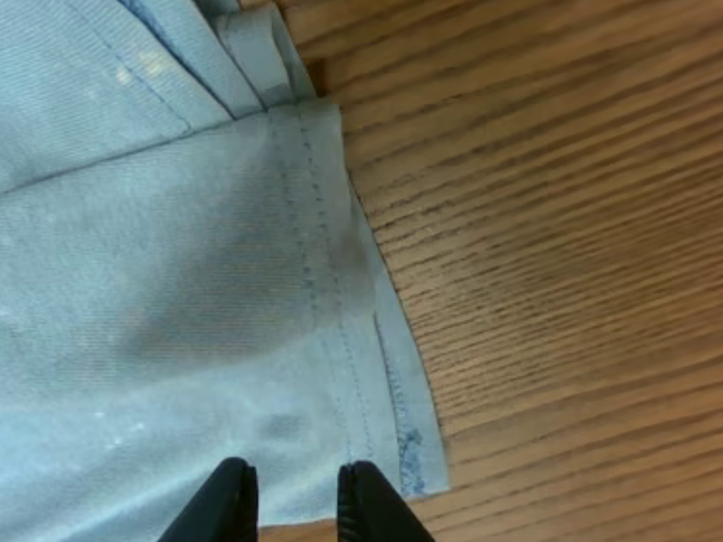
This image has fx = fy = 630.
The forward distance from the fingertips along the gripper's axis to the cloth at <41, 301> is 7.0 cm.
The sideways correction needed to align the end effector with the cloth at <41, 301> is 6.6 cm left.
